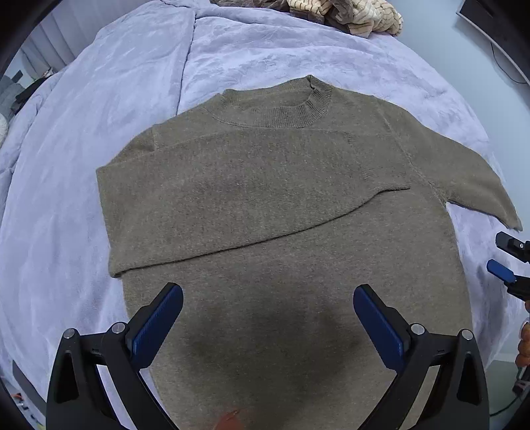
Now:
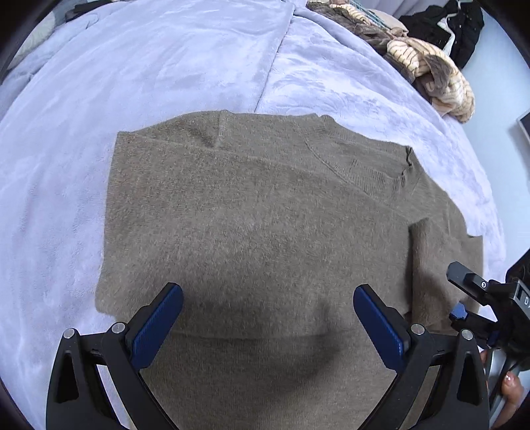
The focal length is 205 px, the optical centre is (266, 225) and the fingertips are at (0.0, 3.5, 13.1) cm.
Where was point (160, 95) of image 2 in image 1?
[114, 135]
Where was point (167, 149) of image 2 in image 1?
[127, 165]
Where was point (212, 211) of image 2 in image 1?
[161, 186]
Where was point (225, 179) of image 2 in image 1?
[164, 165]
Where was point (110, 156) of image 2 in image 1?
[96, 186]
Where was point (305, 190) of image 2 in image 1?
[213, 147]
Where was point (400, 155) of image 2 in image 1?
[301, 86]
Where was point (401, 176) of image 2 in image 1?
[306, 100]
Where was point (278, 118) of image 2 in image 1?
[189, 111]
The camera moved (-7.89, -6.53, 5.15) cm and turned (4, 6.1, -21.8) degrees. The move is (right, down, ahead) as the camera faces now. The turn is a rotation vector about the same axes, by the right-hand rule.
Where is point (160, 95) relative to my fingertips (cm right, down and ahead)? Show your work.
Same point in image 1: (114, 135)
Lens distortion: too large to triangulate
Depth ~ 16.6 cm
Right of the camera ~ -11.5 cm
Down from the camera ~ -14.0 cm
From the fingertips = (right, down, depth) - fingertips = (-11.5, -14.0, 16.6) - (0.0, 3.5, 13.1) = (-11.5, -17.5, 3.5) cm
Between the fingers? no
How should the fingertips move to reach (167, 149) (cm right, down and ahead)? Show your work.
Same point in image 1: (127, 165)
Lens distortion: too large to triangulate
Depth ~ 14.9 cm
Right of the camera ~ -8.3 cm
Down from the camera ~ -6.4 cm
From the fingertips = (right, down, depth) - fingertips = (-8.3, -6.4, 14.9) - (0.0, 3.5, 13.1) = (-8.3, -9.9, 1.8) cm
Between the fingers? no
